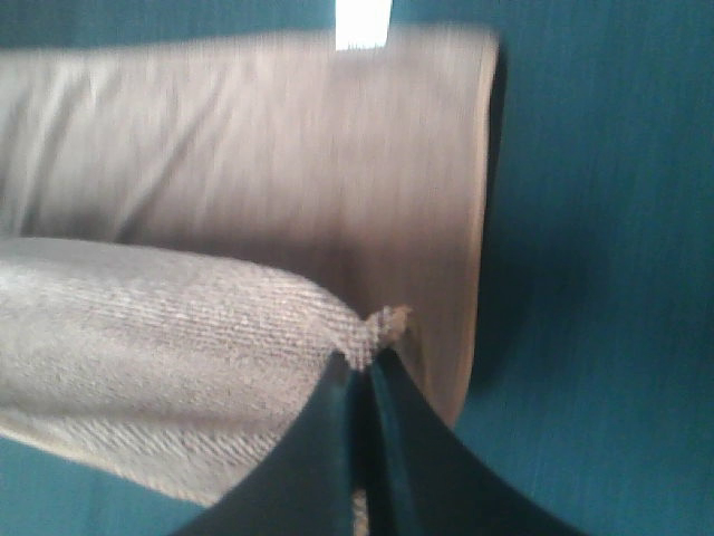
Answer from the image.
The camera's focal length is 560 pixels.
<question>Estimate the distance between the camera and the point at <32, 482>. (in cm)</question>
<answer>34.8 cm</answer>
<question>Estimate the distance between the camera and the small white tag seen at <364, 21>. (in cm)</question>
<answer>25.6 cm</answer>
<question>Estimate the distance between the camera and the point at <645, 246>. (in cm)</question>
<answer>20.6 cm</answer>
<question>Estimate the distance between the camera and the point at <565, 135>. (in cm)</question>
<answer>21.8 cm</answer>
